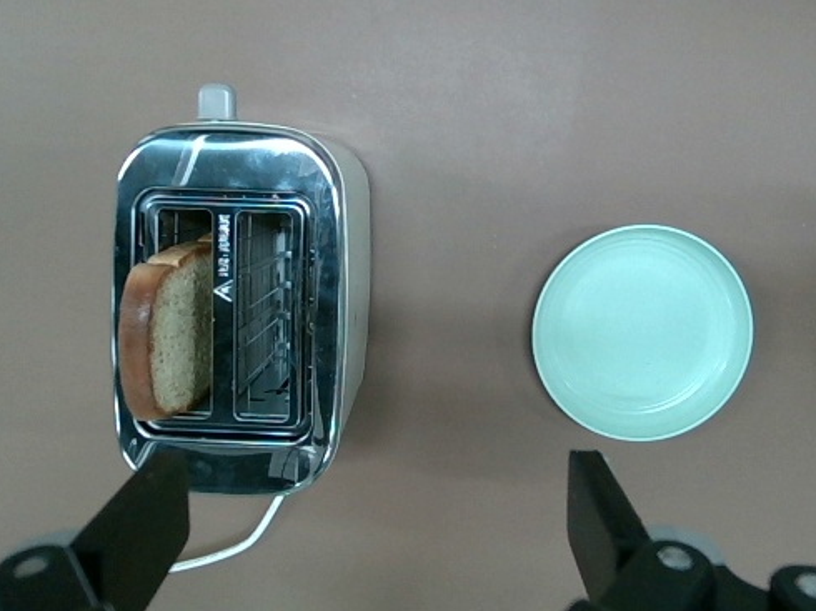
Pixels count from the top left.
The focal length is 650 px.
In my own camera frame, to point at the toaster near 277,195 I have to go up.
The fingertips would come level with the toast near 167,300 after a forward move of twenty-three centimetres.
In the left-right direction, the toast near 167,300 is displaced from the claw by fourteen centimetres left.
